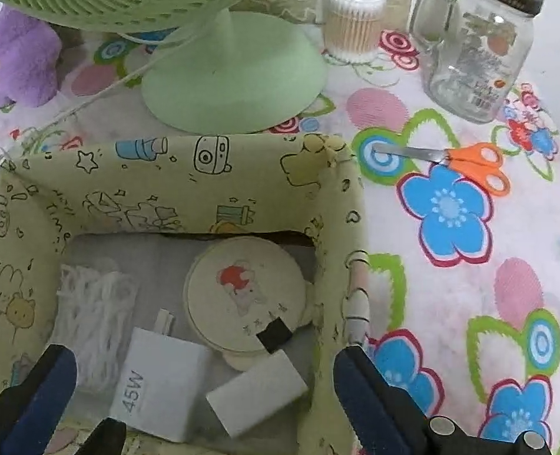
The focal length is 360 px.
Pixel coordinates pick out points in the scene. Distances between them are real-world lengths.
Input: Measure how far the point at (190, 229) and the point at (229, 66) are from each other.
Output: Around 162 mm
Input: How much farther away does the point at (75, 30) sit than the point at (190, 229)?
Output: Around 128 mm
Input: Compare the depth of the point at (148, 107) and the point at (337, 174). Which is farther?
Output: The point at (148, 107)
